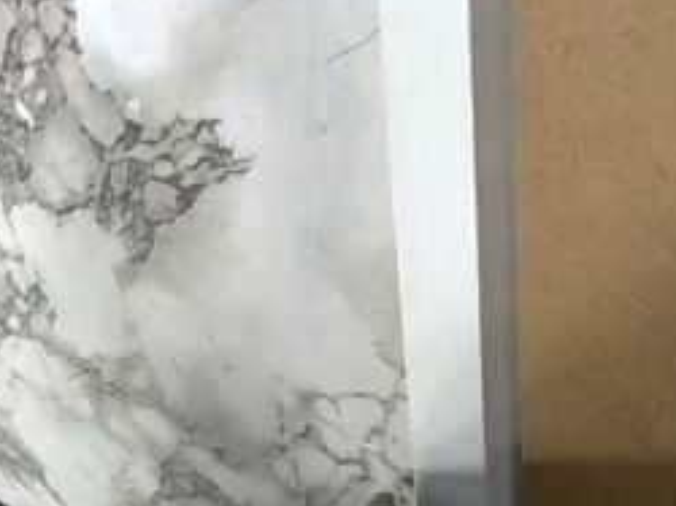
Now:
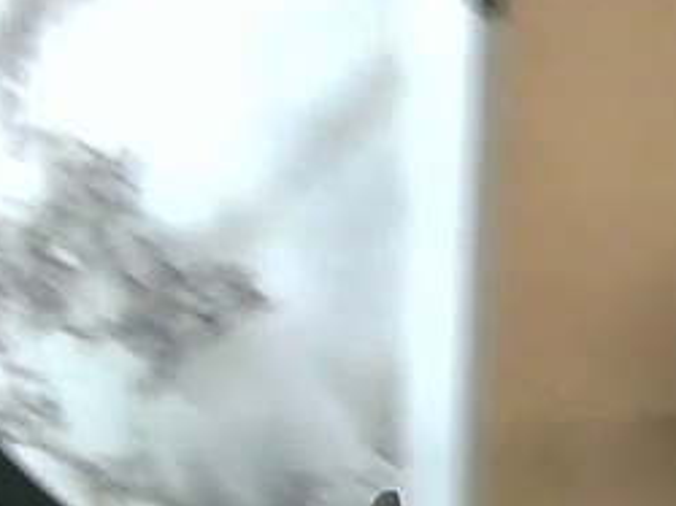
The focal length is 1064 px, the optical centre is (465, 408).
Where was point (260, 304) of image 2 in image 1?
[233, 165]
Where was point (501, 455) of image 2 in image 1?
[540, 384]
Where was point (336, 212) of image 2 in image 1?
[308, 31]
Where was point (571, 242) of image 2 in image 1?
[632, 53]
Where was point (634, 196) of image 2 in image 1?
out of view
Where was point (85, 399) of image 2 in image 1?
[69, 285]
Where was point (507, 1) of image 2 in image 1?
out of view
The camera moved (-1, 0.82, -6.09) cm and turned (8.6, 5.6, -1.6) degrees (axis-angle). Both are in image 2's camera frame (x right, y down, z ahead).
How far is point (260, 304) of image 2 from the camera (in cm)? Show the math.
Match in image 1: (233, 165)
Lens distortion: small
Corrected for the turn = (233, 165) rotated by (-8.6, -5.6, 1.6) degrees = (133, 317)
Shift in x = 133 - 260 = -127 px
Pixels from centre = 133 - 465 = -332 px
Depth = (focal length * move right - pixels from centre * move ahead) / shift = (1064 * (-1) - (-332) * (-6.09)) / (-127) = (-1064 - 2021.88) / (-127) = -3085.88 / (-127) = 24.3 cm
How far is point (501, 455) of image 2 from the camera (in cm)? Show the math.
Match in image 1: (540, 384)
Lens distortion: small
Corrected for the turn = (540, 384) rotated by (-8.6, -5.6, 1.6) degrees = (434, 545)
Shift in y = 545 - 455 = 90 px
Pixels from centre = 545 - 408 = 137 px
Depth = (focal length * move down - pixels from centre * move ahead) / shift = (1064 * 0.82 - 137 * (-6.09)) / 90 = (872.48 - (-834.33)) / 90 = 1706.81 / 90 = 19.0 cm
